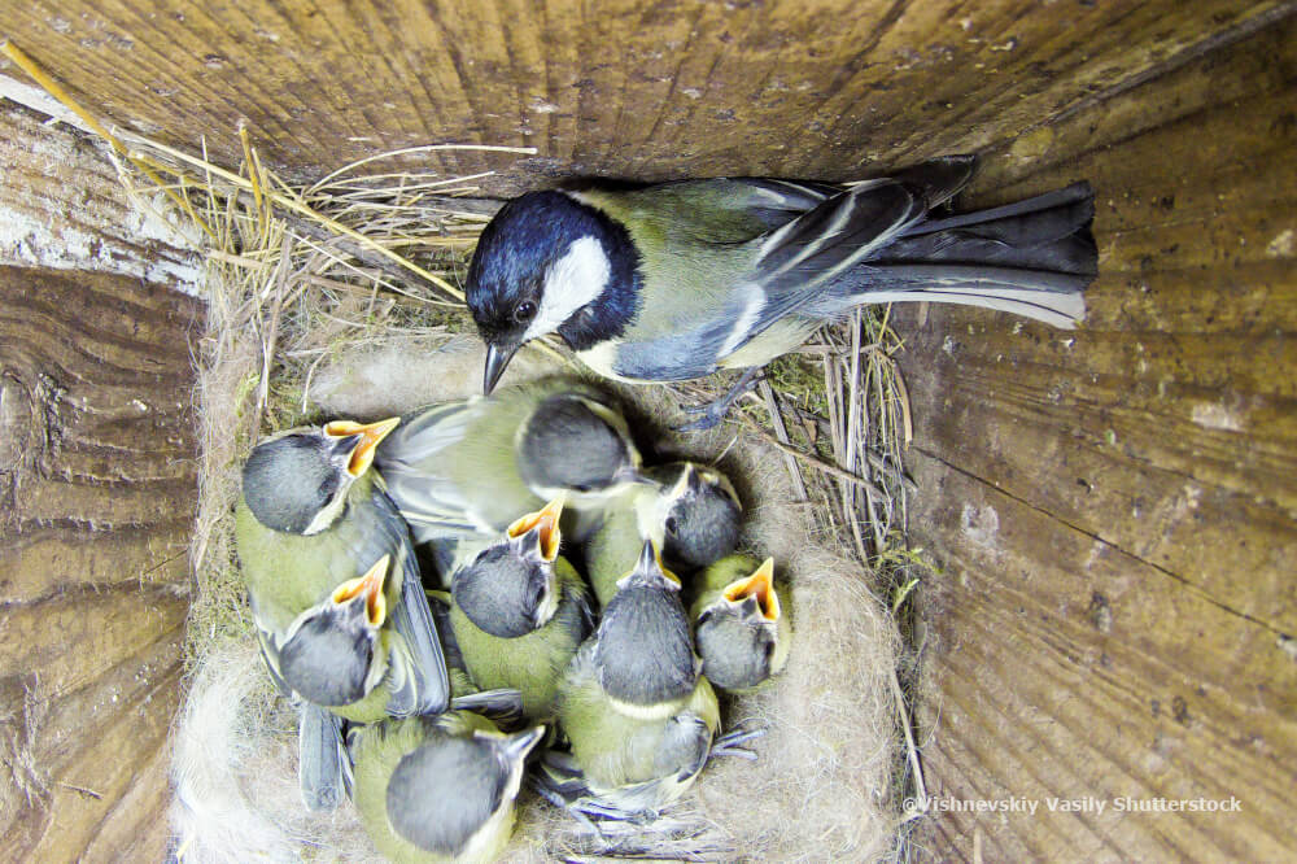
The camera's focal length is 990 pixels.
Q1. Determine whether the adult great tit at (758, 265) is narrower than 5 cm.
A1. yes

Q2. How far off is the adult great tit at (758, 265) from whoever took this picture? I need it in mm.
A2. approx. 205 mm

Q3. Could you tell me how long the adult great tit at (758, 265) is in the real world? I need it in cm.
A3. approx. 13.0 cm

